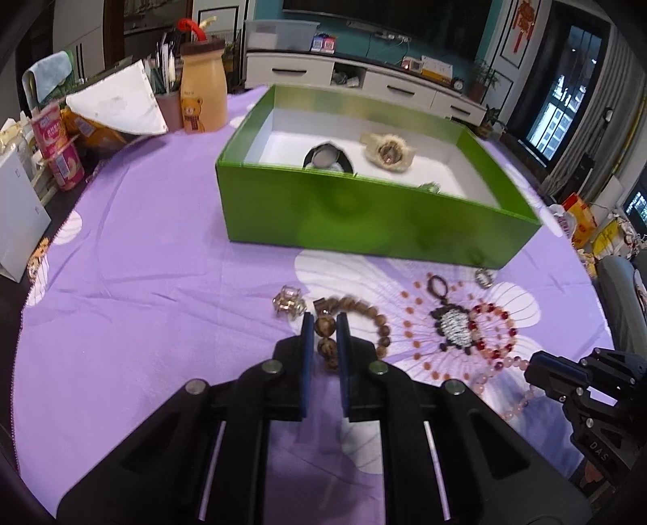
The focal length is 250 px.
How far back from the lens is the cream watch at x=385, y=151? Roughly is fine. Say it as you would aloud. Two hundred seventy-five millimetres
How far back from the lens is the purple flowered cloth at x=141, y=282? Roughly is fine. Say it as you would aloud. One hundred fifty-three millimetres
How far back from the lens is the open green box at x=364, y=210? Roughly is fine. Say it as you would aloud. One hundred sixty-three millimetres
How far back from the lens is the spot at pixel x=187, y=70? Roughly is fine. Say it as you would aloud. Two hundred twenty-one millimetres
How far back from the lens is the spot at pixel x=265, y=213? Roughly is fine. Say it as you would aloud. One hundred sixty-five millimetres
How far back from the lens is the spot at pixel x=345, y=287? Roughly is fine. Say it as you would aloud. One hundred eighty-two millimetres
